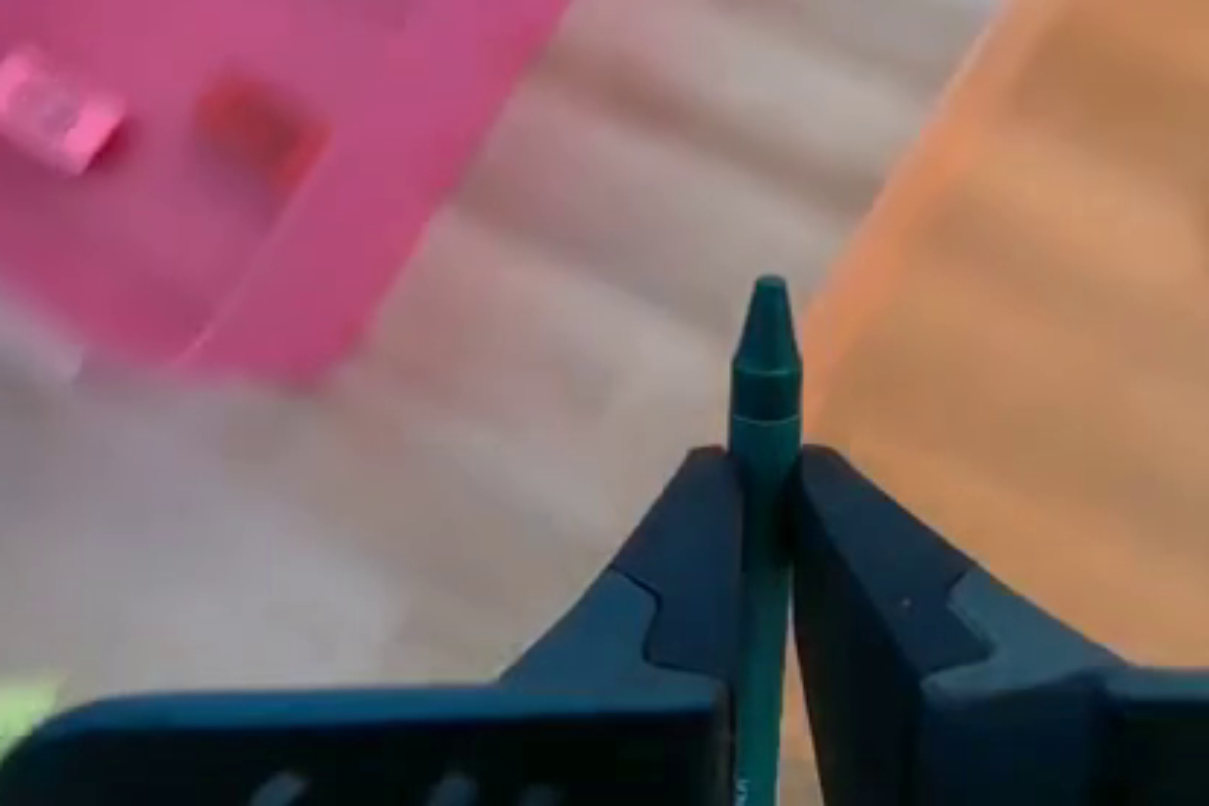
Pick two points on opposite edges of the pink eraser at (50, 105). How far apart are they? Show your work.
True span ≈ 2.4 cm
Edge pixels: (26, 149), (66, 78)
Span in the image = √((66 - 26)² + (149 - 78)²) = 81 px
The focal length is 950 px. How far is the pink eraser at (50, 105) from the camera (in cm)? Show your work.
Distance = focal length · true span / span in the image = 950 · 2.4 / 81 = 28.1 cm
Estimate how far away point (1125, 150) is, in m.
0.25
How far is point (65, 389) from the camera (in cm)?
26.6
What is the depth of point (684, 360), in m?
0.25
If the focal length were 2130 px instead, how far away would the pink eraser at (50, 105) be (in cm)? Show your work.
Distance = focal length · true span / span in the image = 2130 · 2.4 / 81 = 63.1 cm
